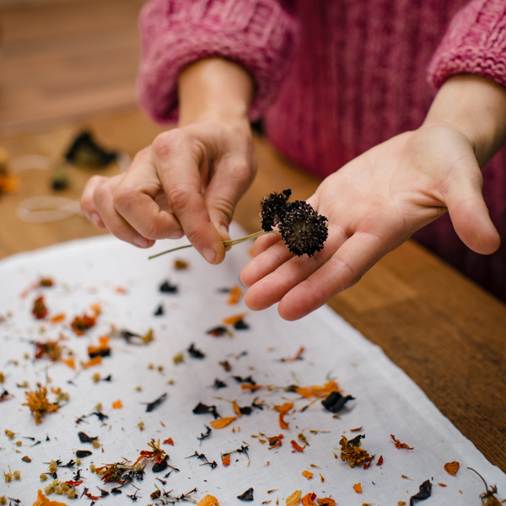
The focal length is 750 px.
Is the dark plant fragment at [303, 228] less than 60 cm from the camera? yes
